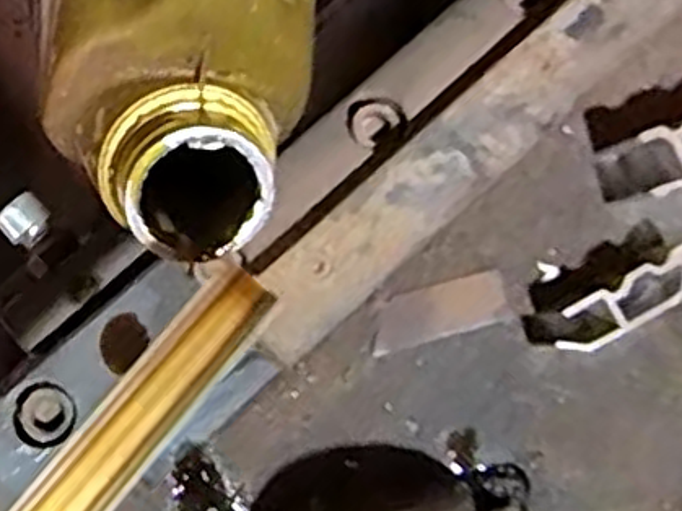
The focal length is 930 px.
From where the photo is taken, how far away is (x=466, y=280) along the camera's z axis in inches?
13.68

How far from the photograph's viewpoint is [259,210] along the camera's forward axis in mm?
284

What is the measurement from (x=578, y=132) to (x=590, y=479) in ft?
0.39

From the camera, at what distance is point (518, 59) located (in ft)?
1.15

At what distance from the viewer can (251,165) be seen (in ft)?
0.91

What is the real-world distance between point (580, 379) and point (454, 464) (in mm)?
52

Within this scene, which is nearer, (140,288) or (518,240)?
(140,288)

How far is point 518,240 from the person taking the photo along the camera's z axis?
13.94 inches

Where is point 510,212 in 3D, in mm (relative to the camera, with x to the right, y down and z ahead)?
(55, -16, 355)

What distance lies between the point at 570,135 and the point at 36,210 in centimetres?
19.3

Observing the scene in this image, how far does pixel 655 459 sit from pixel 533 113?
0.398ft

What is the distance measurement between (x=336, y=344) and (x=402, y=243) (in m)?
0.04

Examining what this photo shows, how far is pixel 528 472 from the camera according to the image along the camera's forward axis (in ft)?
1.13

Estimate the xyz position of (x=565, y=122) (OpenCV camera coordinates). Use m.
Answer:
(0.075, -0.048, 0.361)

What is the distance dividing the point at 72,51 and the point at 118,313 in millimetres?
90

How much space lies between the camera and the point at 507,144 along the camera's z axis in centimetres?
34.8

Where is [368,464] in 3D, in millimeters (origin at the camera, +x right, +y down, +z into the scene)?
(6, 68, 331)

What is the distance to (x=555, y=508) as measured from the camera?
0.34 m

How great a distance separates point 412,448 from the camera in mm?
336
